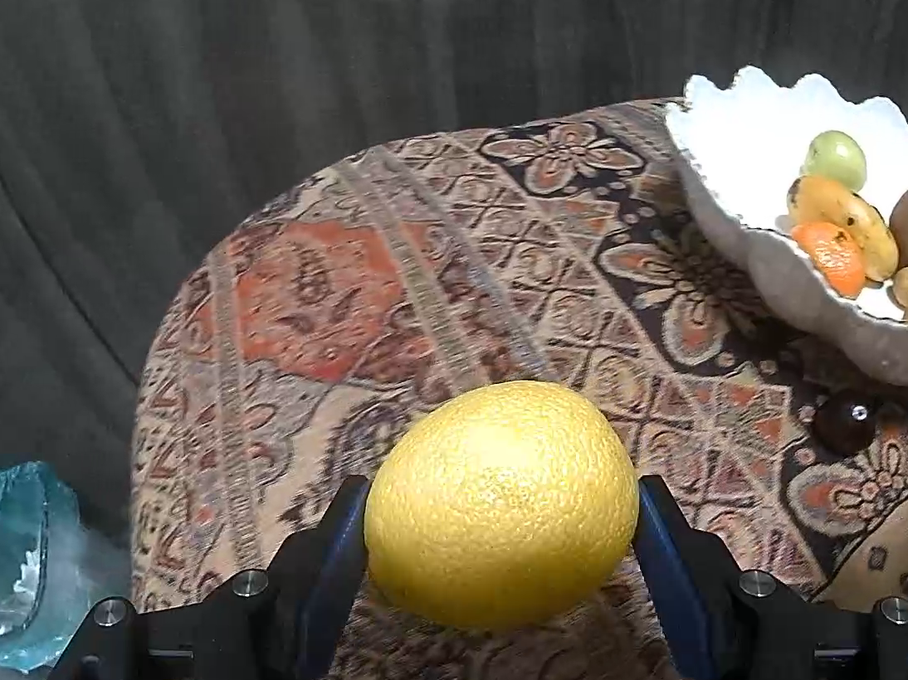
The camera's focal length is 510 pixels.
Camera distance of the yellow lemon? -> 88mm
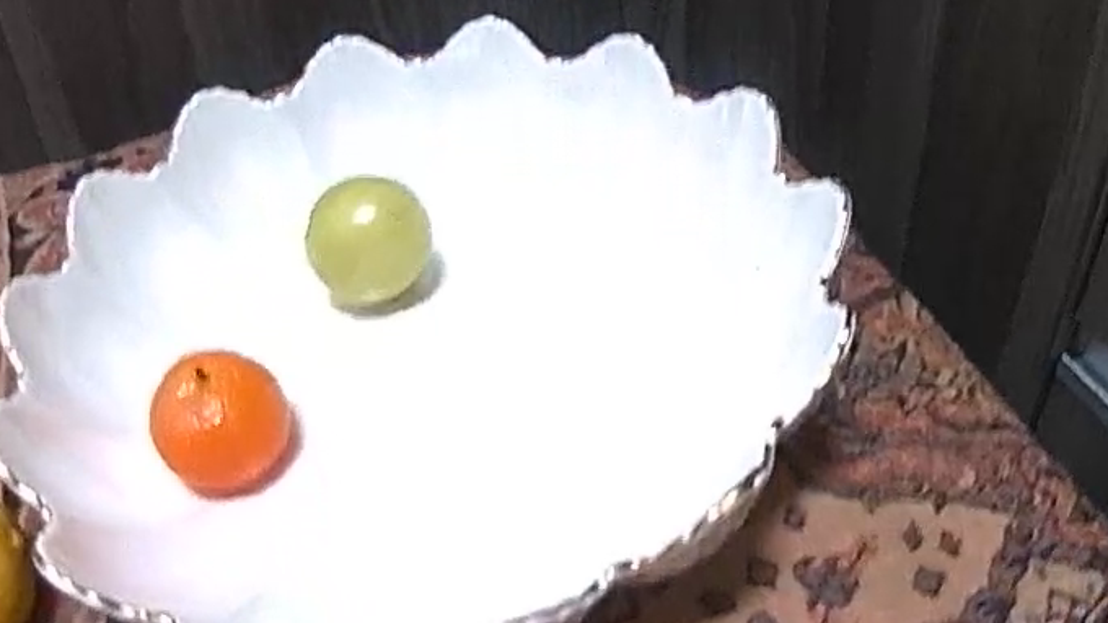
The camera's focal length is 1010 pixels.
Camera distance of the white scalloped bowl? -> 334mm
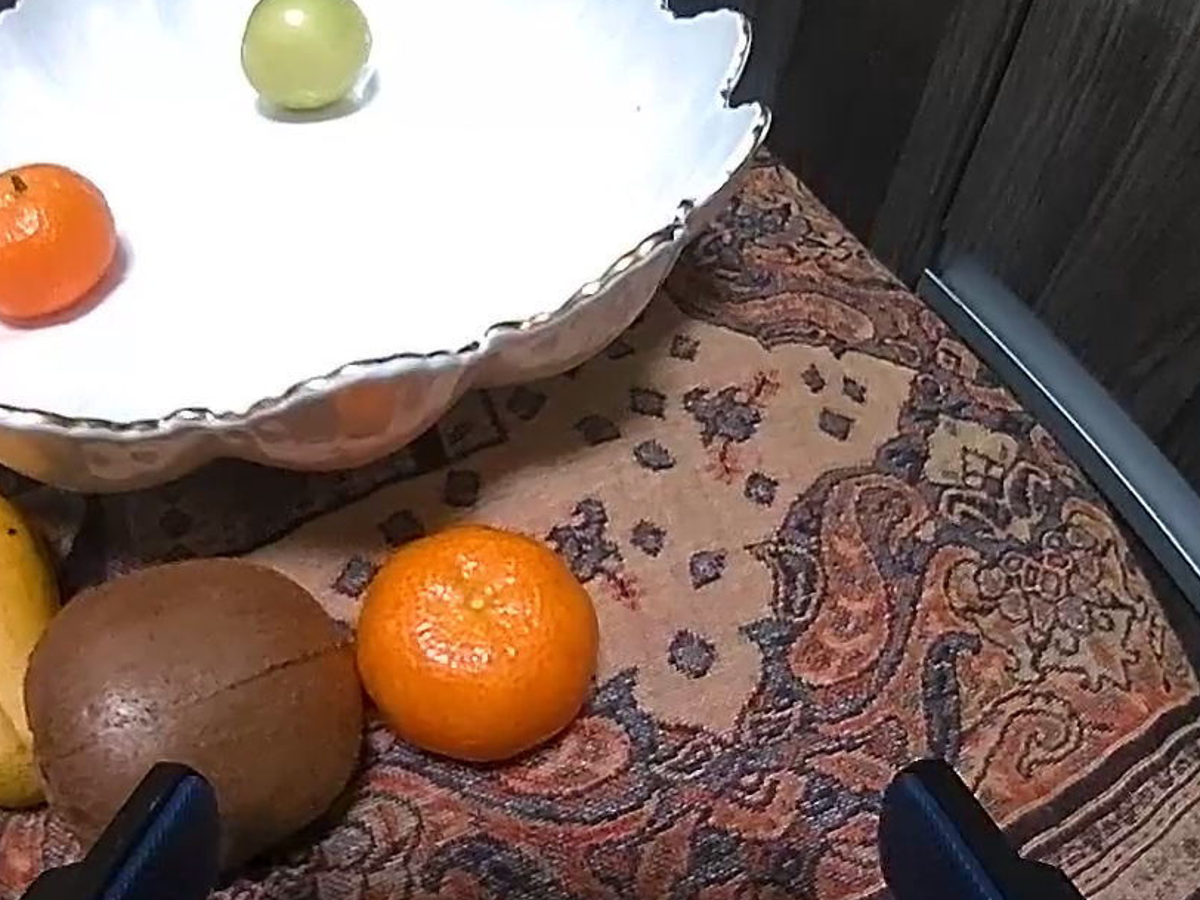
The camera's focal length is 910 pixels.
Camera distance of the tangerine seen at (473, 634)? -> 160mm
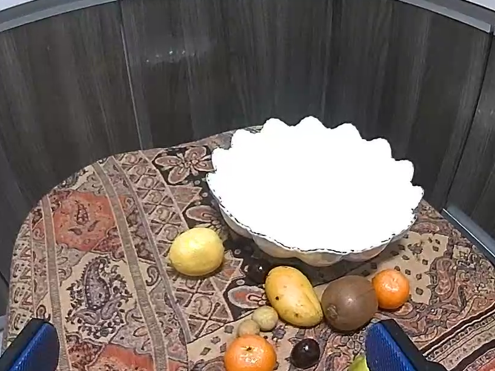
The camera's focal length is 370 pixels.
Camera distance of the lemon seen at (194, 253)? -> 409mm
